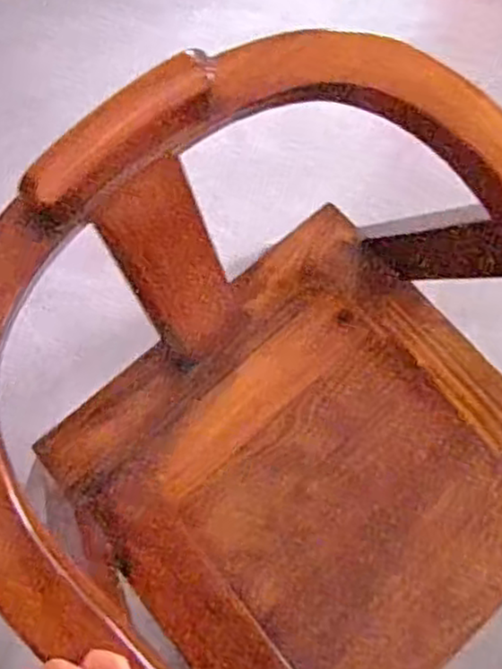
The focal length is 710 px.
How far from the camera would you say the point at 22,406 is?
118.5cm

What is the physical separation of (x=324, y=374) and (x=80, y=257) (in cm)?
50.5

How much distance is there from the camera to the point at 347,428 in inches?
34.62

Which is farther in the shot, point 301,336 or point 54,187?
point 301,336

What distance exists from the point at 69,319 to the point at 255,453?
1.597 ft

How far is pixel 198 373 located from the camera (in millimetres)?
849

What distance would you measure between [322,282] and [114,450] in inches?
12.42

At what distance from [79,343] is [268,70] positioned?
0.754 m

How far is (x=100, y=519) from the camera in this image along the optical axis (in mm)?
801

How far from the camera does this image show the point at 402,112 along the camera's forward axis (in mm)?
610

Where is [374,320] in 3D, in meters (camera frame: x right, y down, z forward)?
(0.144, -0.022, 0.895)

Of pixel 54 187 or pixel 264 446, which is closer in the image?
pixel 54 187

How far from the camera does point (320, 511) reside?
0.854m

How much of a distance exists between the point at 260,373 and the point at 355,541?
0.680 feet

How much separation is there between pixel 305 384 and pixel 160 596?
0.924ft

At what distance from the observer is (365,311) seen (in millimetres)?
895

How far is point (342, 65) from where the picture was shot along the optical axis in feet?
1.901

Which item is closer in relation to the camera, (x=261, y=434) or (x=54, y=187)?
(x=54, y=187)

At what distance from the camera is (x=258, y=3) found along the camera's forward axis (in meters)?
2.060

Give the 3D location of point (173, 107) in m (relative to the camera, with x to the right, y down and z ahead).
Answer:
(-0.056, -0.164, 0.497)

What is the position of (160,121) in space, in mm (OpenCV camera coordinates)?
(-66, -153, 493)
